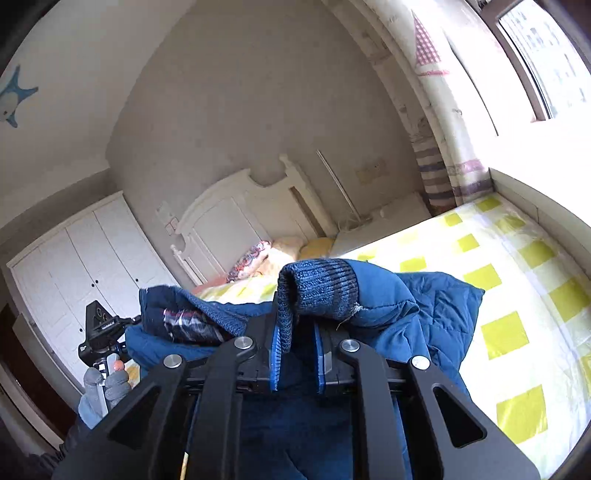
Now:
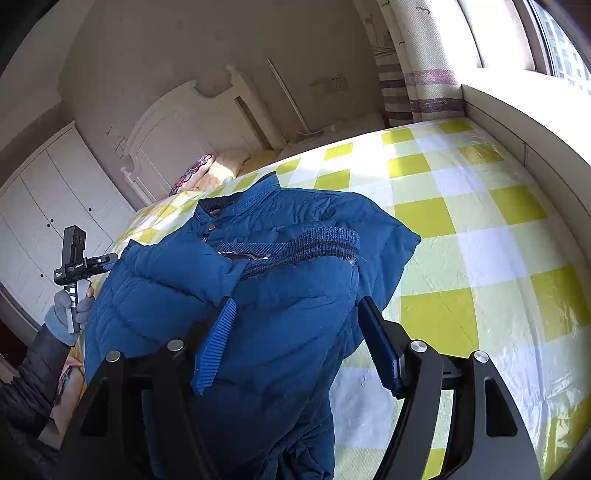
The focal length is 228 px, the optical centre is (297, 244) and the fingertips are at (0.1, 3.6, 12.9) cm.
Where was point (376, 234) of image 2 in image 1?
[461, 293]
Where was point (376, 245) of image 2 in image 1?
[464, 299]
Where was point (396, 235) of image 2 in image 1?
[472, 292]
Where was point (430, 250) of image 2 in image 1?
[490, 296]
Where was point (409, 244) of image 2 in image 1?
[479, 295]
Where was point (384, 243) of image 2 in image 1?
[467, 297]
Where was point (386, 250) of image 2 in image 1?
[468, 301]
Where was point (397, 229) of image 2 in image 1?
[471, 288]
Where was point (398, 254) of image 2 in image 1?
[475, 302]
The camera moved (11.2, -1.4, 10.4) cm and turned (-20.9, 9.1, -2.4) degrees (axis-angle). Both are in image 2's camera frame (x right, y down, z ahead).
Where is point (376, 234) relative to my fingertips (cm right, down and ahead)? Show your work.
In image 1: (461, 293)
Lens distortion: too large to triangulate
Depth: about 17.1 cm
Right of the camera: about 6.2 cm
Down from the camera: about -0.8 cm
From the fingertips = (right, down, depth) - fingertips = (6.2, -0.8, 17.1) - (0.1, 3.6, 12.9) = (6.1, -4.4, 4.2) cm
Between the fingers? no
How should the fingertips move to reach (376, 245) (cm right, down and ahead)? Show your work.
In image 1: (464, 299)
Lens distortion: too large to triangulate
Depth: about 16.4 cm
Right of the camera: about 5.9 cm
Down from the camera: about 0.1 cm
From the fingertips = (right, down, depth) - fingertips = (5.9, 0.1, 16.4) - (0.1, 3.6, 12.9) = (5.8, -3.5, 3.5) cm
Between the fingers? no
